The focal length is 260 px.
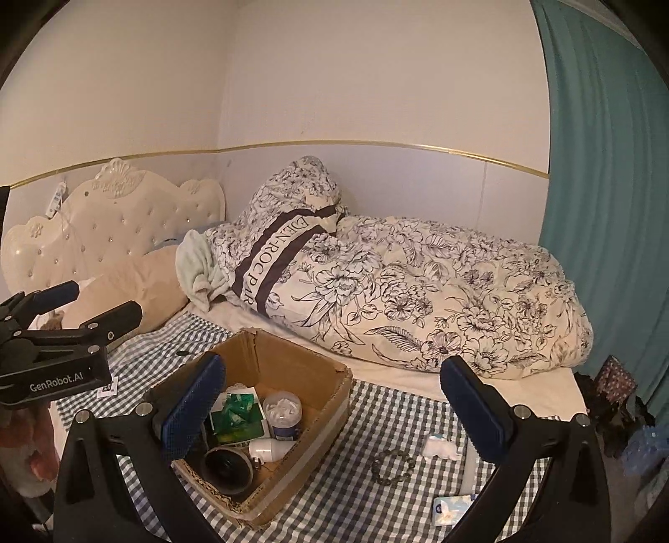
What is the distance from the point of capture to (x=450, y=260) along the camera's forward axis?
0.728m

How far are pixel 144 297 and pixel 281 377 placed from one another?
1.726ft

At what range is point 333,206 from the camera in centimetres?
99.4

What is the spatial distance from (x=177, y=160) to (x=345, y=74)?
1.177m

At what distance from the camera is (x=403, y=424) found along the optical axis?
1.456ft

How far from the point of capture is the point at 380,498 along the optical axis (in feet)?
0.964

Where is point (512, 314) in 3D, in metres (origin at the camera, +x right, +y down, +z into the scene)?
(0.462, 0.086, 0.549)

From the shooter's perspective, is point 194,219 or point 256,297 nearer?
point 256,297

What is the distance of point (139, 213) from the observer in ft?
3.656

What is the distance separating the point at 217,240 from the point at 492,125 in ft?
4.141

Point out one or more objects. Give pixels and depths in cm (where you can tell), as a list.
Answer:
- blue card [451, 510]
- bead bracelet [393, 468]
- open cardboard box [292, 359]: 44.6 cm

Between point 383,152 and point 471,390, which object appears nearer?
point 471,390

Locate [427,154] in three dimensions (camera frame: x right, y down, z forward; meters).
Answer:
(0.445, -0.598, 1.063)

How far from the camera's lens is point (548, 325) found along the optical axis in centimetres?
51.4

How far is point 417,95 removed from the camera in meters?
0.970

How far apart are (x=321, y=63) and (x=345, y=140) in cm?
54.0

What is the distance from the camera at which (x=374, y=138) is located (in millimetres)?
1149

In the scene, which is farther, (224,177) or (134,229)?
(224,177)
